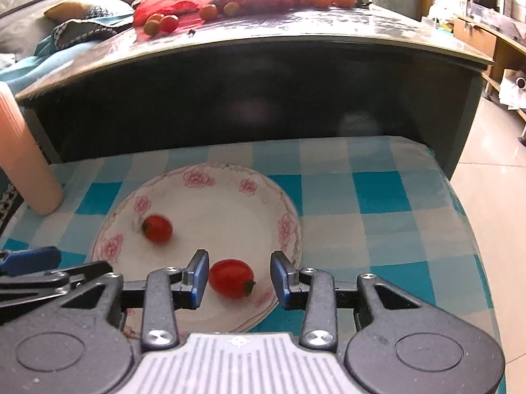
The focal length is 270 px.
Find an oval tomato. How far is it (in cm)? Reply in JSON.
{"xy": [232, 278], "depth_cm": 18.8}
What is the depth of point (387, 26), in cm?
25.2
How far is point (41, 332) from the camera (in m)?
0.05
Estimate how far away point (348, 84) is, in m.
0.26
